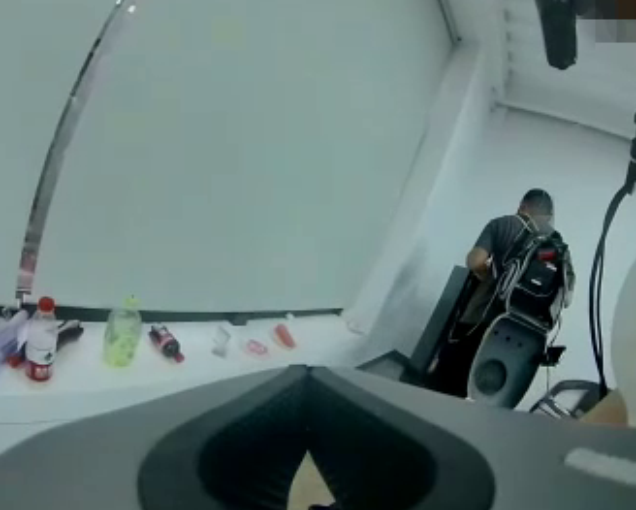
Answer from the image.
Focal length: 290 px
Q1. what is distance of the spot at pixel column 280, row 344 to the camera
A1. I'd say 51in.

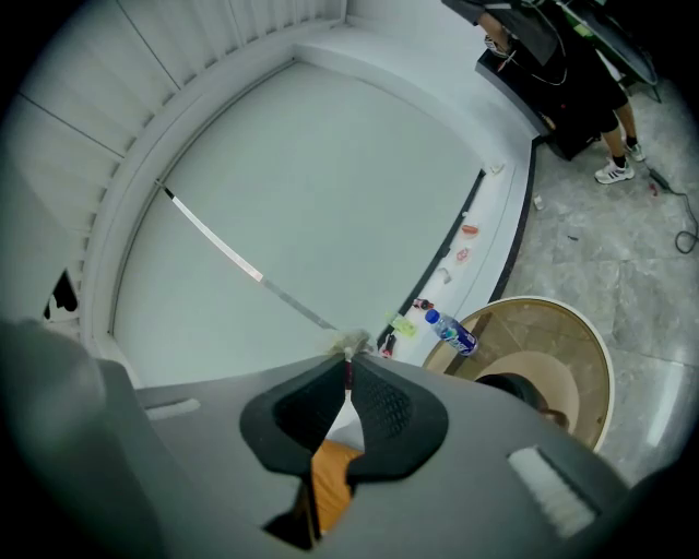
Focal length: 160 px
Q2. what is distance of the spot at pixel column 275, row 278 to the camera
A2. I'd say 35in.

